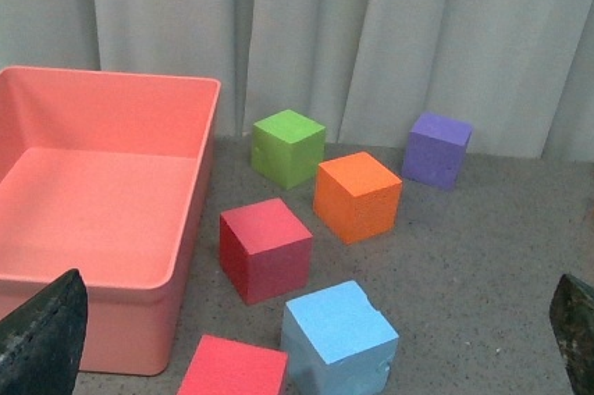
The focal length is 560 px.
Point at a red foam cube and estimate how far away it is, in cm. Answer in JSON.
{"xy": [266, 248], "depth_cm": 44.6}
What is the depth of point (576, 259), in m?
0.549
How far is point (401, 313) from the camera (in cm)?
47.5
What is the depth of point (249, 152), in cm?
68.7
